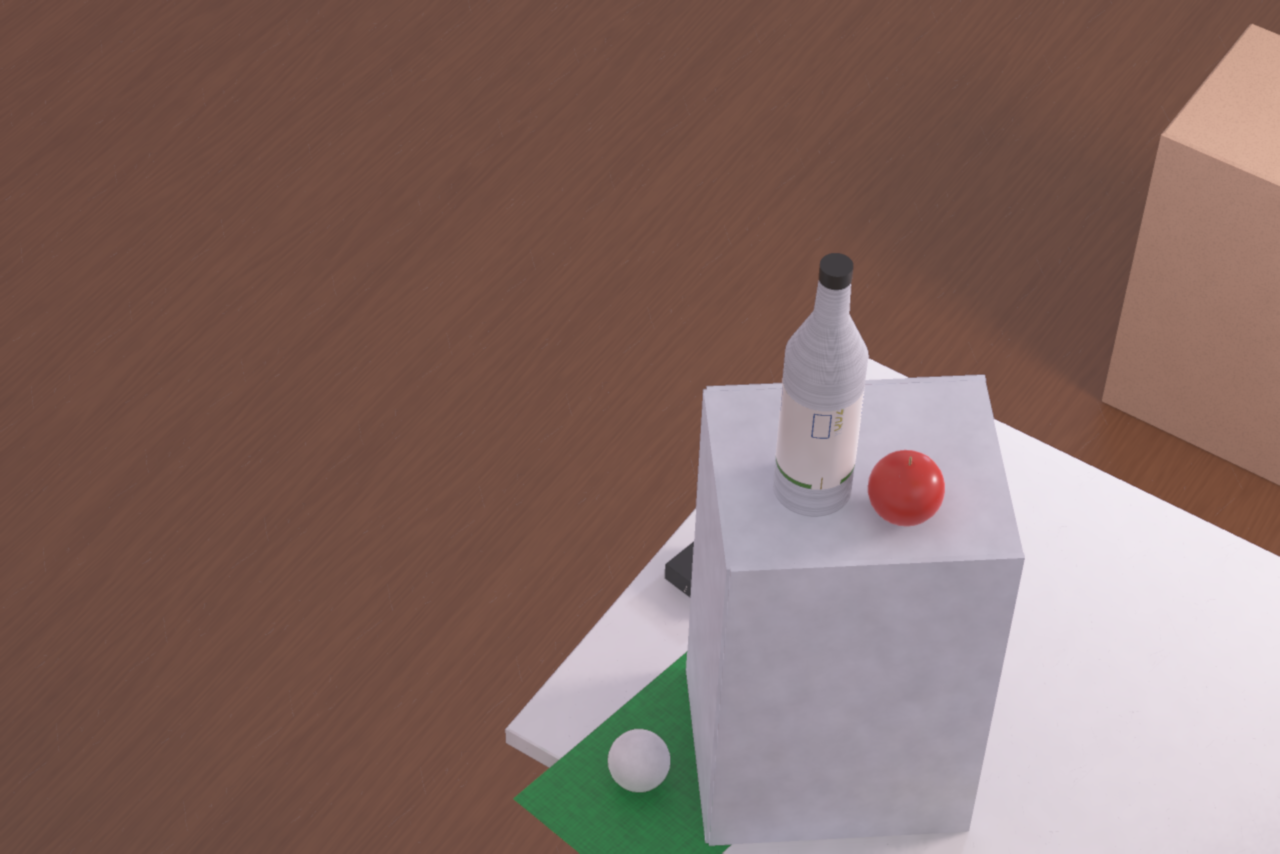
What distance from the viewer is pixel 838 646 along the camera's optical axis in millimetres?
2664

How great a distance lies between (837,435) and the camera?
99.52 inches

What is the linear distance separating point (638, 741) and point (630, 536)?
140.4 centimetres

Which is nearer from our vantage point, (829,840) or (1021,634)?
(829,840)

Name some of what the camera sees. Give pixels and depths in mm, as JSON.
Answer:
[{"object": "bottle", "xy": [821, 400], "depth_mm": 2489}]

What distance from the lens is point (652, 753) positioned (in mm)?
2912

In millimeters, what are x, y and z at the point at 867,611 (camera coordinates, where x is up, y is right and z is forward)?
(-177, 219, 2626)

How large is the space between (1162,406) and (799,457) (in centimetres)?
202.1

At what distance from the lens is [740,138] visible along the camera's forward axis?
16.200 ft

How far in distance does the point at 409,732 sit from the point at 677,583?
3.376ft

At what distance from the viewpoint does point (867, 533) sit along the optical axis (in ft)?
8.527

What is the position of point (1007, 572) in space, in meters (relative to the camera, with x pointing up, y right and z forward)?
(-0.138, 0.349, 2.598)

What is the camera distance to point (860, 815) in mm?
2889

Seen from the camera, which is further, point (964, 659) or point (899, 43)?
point (899, 43)

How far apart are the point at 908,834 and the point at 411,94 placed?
2.424 m

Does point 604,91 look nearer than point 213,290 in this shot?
No

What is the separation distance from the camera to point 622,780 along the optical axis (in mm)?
2919

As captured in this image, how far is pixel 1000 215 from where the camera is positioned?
15.813ft
